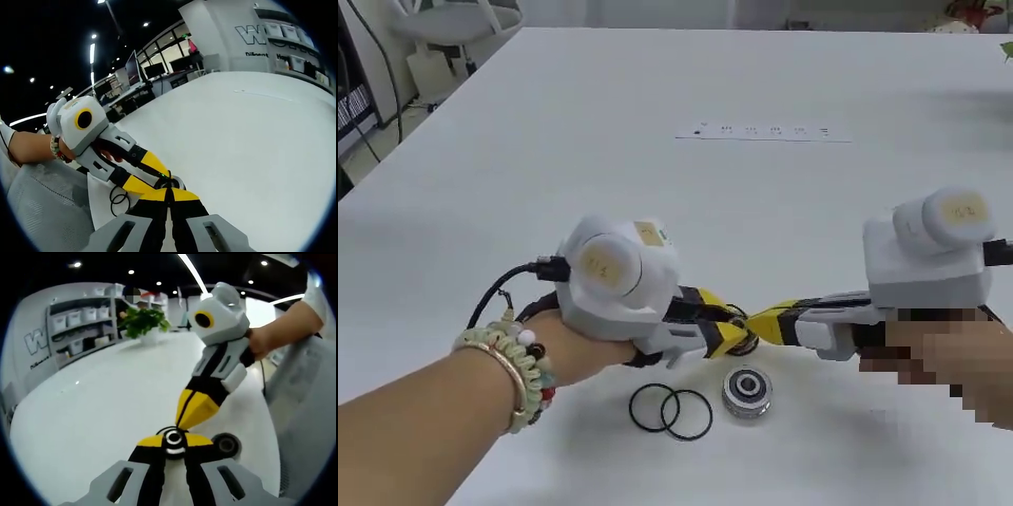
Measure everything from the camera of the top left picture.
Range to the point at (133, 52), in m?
0.529 m.

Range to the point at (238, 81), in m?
0.471 m.

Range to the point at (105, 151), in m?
0.168 m.

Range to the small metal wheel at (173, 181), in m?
0.135 m.

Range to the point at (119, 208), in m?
0.140 m.

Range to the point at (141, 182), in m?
0.121 m.

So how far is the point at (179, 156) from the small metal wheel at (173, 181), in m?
0.069 m.

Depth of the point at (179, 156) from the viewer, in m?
0.200 m.

